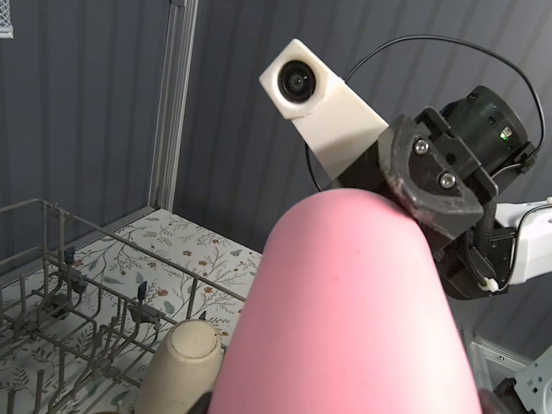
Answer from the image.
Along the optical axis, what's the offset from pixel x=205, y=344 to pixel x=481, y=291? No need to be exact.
-12 cm

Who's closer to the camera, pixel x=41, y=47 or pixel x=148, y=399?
Pixel x=148, y=399

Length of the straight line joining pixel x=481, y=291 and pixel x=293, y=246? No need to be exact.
22 cm

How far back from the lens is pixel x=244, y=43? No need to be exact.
70 cm

